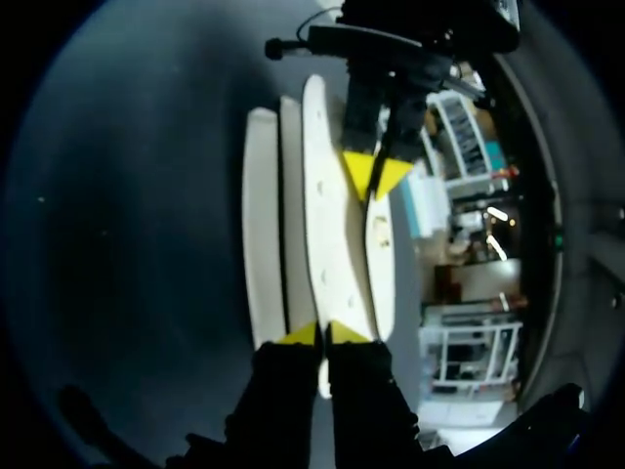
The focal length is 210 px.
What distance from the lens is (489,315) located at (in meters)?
2.226

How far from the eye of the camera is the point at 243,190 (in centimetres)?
13.1

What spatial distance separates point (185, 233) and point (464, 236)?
4.498 m

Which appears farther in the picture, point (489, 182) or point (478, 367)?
point (478, 367)

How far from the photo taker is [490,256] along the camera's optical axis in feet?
10.272

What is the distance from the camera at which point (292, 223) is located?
0.135 metres

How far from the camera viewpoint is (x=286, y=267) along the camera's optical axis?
13.2cm

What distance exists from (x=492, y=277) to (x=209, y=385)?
14.788 feet

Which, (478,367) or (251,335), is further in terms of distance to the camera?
(478,367)

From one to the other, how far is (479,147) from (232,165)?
112.00 inches

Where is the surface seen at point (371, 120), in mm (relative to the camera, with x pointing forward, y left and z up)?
(111, -30, 76)

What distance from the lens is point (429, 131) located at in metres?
2.176

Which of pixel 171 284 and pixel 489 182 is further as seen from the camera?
pixel 489 182

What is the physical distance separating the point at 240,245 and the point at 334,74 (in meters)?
0.362

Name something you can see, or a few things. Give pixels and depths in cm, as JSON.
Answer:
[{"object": "bag", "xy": [317, 216], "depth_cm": 11.5}]

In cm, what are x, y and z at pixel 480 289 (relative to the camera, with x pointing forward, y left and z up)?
(319.2, -314.8, -91.9)

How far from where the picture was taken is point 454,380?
253.7cm

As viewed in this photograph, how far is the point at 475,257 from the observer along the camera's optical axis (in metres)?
3.371
